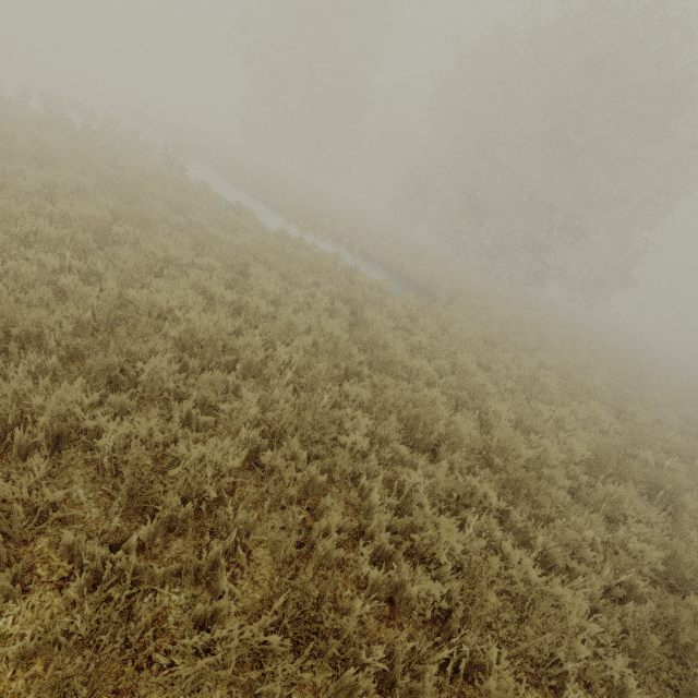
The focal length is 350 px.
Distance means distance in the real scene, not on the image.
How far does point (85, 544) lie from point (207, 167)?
25009mm

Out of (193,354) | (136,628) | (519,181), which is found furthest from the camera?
(519,181)

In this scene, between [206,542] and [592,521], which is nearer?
[206,542]

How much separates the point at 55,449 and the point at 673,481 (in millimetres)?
9770

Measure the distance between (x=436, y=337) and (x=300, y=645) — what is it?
8018 mm

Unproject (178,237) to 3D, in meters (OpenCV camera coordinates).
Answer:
(-4.00, -2.62, 8.17)

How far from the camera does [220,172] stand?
22.5 meters

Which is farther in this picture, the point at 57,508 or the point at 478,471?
the point at 478,471

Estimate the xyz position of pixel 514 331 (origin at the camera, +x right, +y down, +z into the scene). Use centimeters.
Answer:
(638, -69, 1347)

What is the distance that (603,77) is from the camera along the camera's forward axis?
766 inches

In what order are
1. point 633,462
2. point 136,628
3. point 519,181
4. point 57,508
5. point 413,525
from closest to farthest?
point 136,628, point 57,508, point 413,525, point 633,462, point 519,181

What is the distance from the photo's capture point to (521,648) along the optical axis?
2.89 m

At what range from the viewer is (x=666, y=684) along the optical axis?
3.60 m

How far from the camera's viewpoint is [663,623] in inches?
147

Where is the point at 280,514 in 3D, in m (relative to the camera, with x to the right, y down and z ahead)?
(-0.69, 1.67, 3.53)

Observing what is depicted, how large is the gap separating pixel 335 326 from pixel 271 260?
3700mm

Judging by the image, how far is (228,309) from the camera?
20.1 ft

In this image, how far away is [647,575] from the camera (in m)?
4.66

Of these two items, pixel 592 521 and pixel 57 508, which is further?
pixel 592 521

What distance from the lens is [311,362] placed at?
5.17 m
